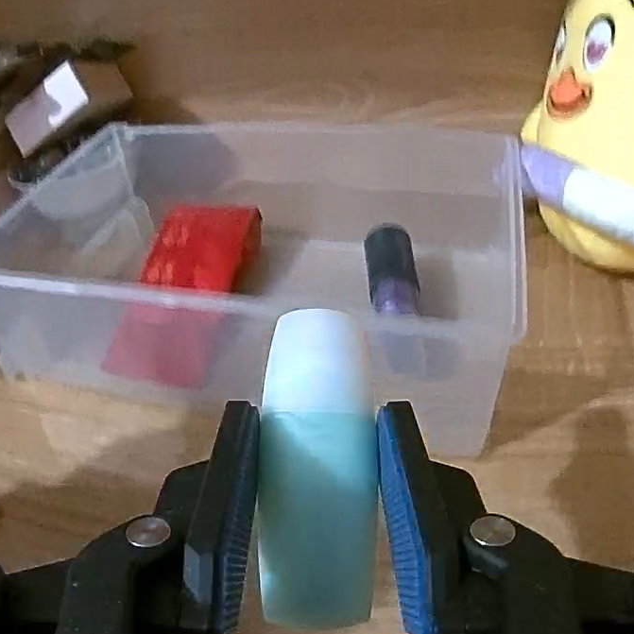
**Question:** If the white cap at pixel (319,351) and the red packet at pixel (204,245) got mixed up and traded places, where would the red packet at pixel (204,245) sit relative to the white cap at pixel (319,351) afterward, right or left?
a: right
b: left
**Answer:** a

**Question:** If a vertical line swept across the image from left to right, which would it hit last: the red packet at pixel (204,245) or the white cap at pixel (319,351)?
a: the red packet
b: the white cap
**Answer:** b

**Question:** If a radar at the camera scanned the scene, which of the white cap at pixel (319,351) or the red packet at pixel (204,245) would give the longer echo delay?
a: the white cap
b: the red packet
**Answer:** b

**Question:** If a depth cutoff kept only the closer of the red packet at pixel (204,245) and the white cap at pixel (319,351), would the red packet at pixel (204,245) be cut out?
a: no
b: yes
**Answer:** b

